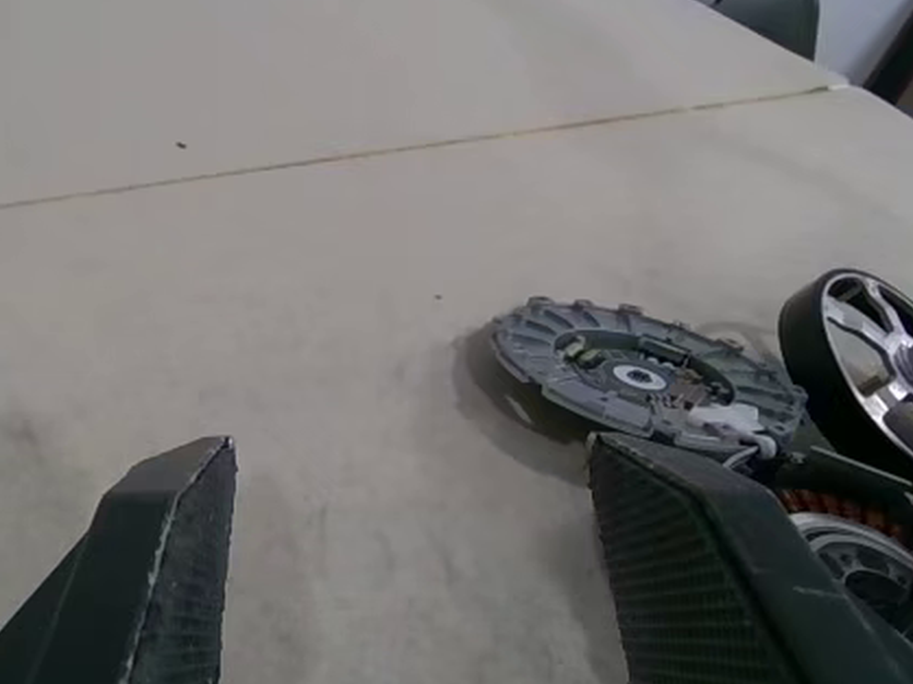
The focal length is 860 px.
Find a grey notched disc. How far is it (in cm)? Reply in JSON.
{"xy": [636, 374], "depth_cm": 24.4}
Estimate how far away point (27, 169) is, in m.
0.266
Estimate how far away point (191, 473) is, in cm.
8.7
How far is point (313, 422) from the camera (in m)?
0.213
